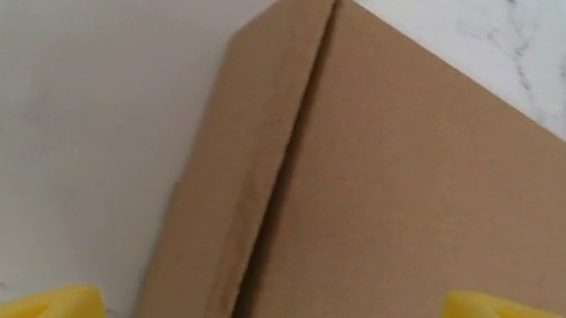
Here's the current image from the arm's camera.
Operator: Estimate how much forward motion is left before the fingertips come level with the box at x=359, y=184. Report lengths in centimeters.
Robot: 4.3
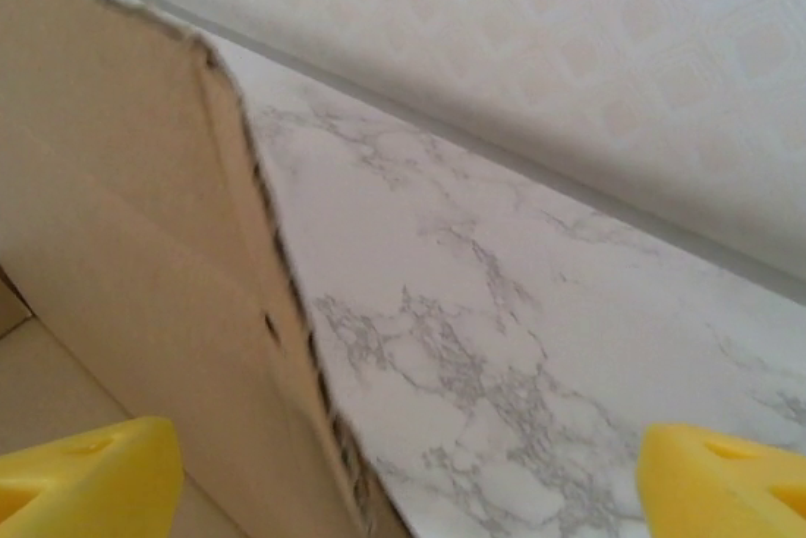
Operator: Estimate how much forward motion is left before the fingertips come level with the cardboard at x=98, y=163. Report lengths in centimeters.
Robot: 2.8
